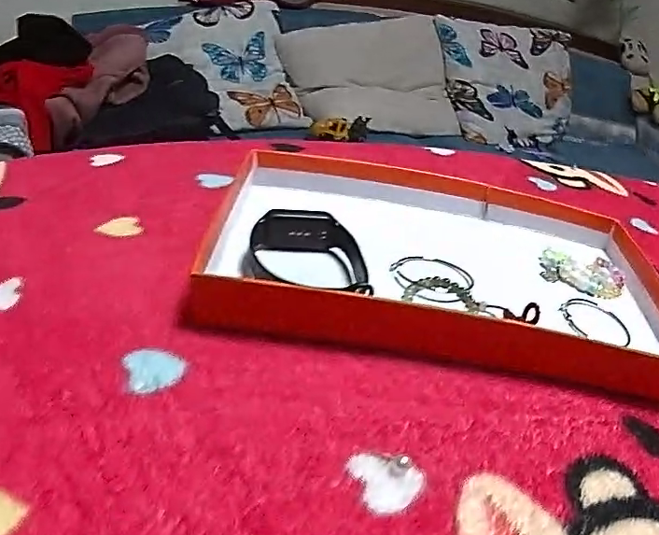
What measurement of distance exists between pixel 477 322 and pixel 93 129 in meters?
1.468

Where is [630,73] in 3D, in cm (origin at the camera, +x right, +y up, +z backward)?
(153.5, 107.8, -252.6)

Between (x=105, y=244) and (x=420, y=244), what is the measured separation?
0.238 m

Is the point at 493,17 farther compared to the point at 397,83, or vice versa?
the point at 493,17

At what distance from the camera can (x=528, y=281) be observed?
424 mm

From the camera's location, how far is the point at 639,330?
0.395m

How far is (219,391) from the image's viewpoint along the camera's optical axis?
0.282 m

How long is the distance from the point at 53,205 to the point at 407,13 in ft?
6.982

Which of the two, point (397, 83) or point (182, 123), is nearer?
point (182, 123)

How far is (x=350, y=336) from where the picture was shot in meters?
0.323

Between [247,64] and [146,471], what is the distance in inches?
72.39

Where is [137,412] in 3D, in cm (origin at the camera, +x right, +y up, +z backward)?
(-9.4, -6.9, -26.3)

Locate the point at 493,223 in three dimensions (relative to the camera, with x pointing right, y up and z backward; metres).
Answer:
(0.147, 0.045, -0.503)

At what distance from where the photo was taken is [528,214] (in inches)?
19.74

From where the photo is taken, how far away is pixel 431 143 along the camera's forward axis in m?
1.986

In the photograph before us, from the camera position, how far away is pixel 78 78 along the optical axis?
152.1cm

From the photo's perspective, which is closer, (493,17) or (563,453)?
(563,453)

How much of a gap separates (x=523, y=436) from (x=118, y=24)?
1.964 metres

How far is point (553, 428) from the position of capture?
0.291m

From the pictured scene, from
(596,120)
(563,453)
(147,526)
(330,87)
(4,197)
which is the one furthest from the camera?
(596,120)

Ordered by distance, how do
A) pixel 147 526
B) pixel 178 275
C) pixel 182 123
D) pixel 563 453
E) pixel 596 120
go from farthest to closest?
pixel 596 120, pixel 182 123, pixel 178 275, pixel 563 453, pixel 147 526

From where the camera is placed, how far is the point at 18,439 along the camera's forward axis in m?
0.237

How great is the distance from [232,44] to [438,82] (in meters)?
0.756
